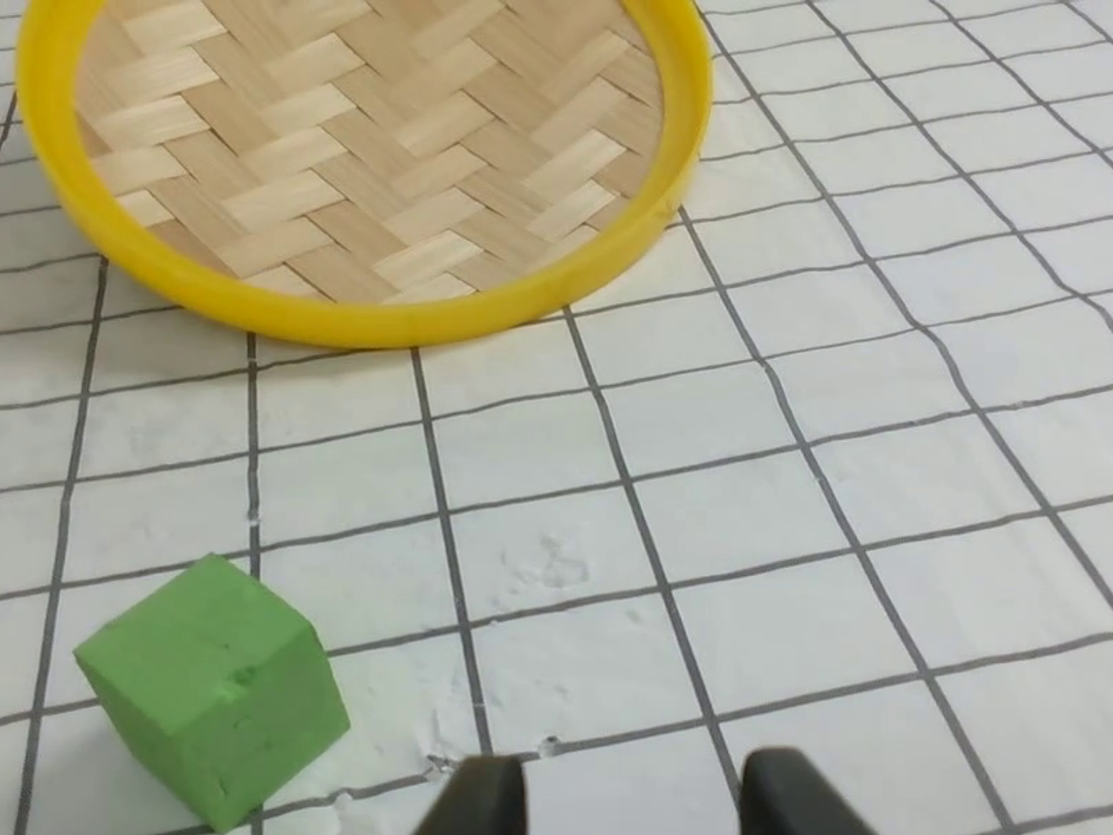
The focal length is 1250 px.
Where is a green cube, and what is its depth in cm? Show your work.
Location: (215, 686)
Edges: (144, 599), (295, 774)
Span in pixels = sqrt((295 - 144)^2 + (774 - 599)^2) = 231 px
Physical span ≈ 4.5 cm
Depth = focal length * physical span / span in pixels = 1250 * 4.5 / 231 = 24.4 cm
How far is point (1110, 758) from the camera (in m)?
0.244
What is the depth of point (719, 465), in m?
0.315
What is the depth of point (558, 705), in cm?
26.3
